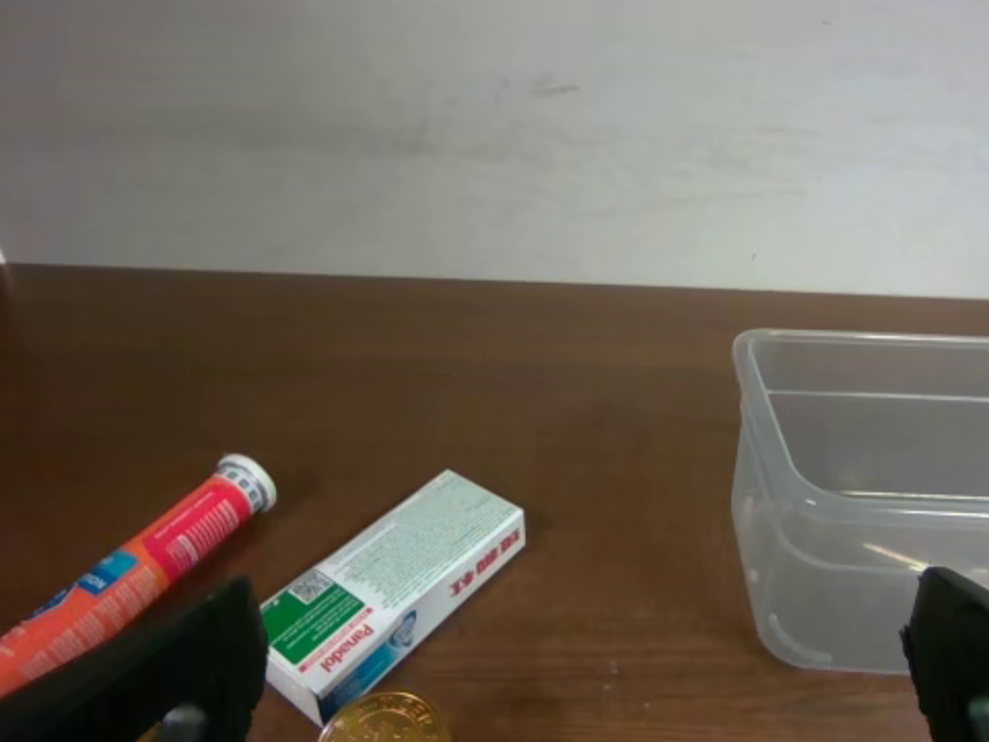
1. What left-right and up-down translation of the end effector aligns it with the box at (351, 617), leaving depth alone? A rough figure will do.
left 10 cm; down 13 cm
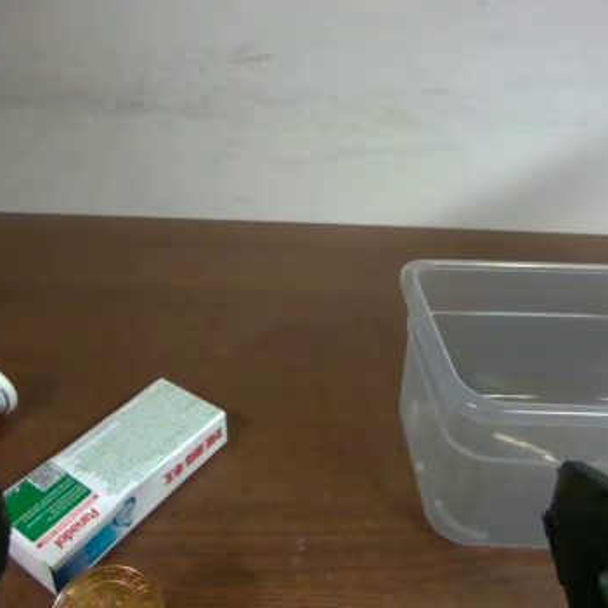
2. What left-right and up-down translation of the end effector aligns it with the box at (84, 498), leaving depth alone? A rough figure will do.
left 10 cm; down 13 cm
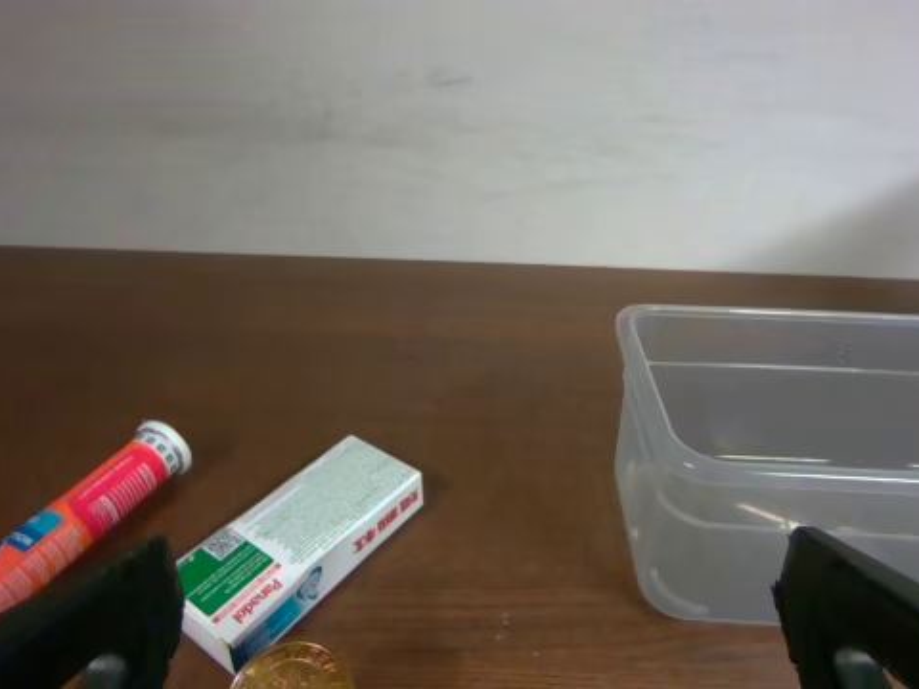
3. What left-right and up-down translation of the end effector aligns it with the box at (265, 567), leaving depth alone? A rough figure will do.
left 10 cm; down 13 cm
